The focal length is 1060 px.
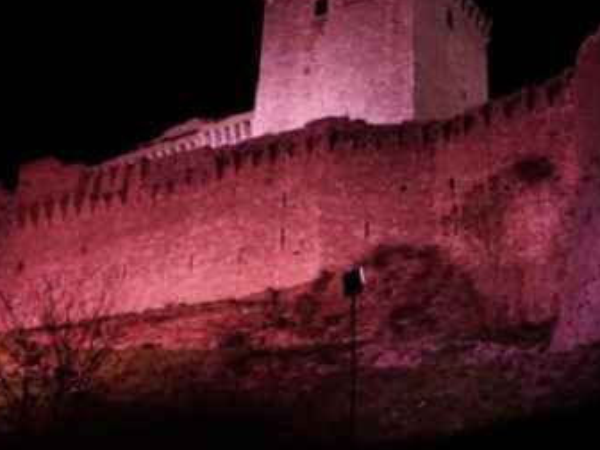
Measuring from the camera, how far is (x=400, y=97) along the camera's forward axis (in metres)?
33.7

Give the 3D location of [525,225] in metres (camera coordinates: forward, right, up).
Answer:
(23.14, 5.01, -0.03)

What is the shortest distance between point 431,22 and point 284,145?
10324 millimetres

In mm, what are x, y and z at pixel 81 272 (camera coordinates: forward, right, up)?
(31713, -6353, -1361)

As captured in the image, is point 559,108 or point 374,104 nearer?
point 559,108

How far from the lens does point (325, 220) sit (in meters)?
26.5

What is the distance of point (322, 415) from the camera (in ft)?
57.8

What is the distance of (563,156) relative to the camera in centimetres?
2326

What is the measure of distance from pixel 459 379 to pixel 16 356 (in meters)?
11.2

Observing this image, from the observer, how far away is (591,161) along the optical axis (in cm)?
2028

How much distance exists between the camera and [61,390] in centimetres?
1891

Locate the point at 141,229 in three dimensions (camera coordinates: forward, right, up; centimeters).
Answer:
(3074, -448, -11)

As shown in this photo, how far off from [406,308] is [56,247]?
45.3 feet

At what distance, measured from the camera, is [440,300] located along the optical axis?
76.5 ft

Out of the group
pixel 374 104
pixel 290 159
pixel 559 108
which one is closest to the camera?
pixel 559 108

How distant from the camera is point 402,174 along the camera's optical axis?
26.3m

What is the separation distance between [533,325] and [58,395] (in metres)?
9.40

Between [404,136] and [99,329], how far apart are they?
29.2ft

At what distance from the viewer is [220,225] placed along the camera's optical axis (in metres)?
28.7

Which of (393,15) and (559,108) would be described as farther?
(393,15)

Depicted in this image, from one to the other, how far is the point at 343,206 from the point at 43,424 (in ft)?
30.3

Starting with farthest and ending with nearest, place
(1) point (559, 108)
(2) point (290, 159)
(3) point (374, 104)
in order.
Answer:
(3) point (374, 104) > (2) point (290, 159) > (1) point (559, 108)

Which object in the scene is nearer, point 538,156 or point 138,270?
point 538,156
